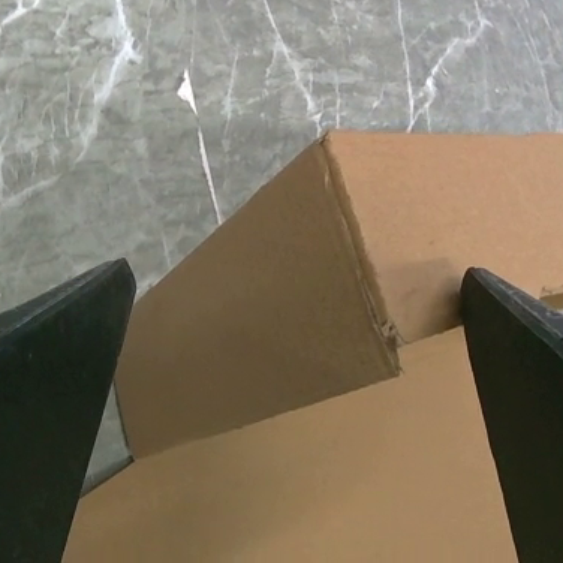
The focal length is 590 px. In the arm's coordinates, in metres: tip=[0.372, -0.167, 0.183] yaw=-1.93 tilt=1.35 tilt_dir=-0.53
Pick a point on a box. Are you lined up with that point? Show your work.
Box: pixel (283, 464)
Spot straight below the gripper: (87, 354)
Error right in the image ≈ 0.114 m
Error up in the image ≈ -0.046 m
Image right, in the arm's axes = (cos(yaw), sin(yaw)) = (cos(-1.93), sin(-1.93)) = (-0.352, -0.936)
Image up, in the arm's axes = (-sin(yaw), cos(yaw)) = (0.936, -0.352)
Move = error right × image right + error up × image up = 0.114 × (-0.352, -0.936) + (-0.046) × (0.936, -0.352) = (-0.083, -0.091) m
Goal = tip + move = (0.372, -0.167) + (-0.083, -0.091) = (0.289, -0.258) m
Length of the move = √((-0.083)² + (-0.091)²) = 0.123 m
Lined up (within 0.02 m)? 0.123 ≥ 0.02, so no
